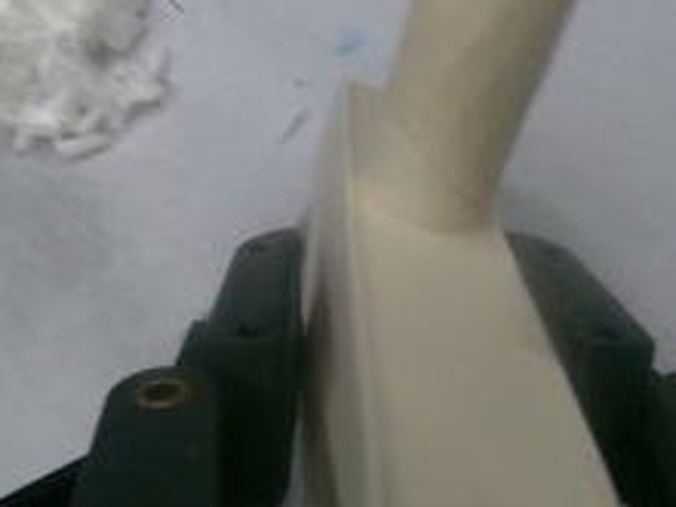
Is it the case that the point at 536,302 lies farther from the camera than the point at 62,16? no
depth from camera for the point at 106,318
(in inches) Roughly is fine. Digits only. 8
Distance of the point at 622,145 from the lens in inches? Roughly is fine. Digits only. 7
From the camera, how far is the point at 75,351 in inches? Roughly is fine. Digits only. 8
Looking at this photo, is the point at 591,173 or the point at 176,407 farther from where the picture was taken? point at 591,173
